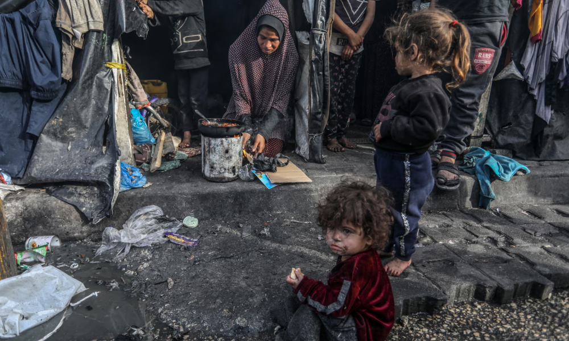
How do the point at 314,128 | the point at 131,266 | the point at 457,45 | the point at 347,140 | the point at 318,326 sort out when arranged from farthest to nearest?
the point at 347,140
the point at 314,128
the point at 131,266
the point at 457,45
the point at 318,326

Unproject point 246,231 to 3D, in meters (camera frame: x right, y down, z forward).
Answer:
(-0.33, 0.52, 3.21)

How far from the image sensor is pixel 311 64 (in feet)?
12.8

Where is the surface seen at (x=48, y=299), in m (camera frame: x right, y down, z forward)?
(-1.42, 0.77, 2.22)

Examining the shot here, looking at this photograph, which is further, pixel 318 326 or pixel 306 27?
pixel 306 27

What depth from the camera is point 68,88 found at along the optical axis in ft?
11.3

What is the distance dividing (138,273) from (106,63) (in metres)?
1.97

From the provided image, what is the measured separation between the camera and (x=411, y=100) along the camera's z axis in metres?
2.19

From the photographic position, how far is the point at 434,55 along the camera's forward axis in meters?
2.21

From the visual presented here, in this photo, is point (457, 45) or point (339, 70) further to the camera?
point (339, 70)

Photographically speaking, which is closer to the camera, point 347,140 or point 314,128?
point 314,128

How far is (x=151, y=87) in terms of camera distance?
511 centimetres

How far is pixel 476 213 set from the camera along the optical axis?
3711 mm

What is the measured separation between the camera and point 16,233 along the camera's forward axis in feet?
9.93

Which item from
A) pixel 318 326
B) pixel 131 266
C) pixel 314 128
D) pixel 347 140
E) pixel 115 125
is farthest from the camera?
pixel 347 140

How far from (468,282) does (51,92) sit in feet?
12.1

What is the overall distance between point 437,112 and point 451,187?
1.72 meters

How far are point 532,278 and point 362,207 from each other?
1642 millimetres

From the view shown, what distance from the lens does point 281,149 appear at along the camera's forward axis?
4.39 metres

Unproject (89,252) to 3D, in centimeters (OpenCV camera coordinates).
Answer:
(-155, 65, 295)

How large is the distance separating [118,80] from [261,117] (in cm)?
162

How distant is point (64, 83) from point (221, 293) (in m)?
2.47

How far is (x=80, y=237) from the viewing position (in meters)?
3.13
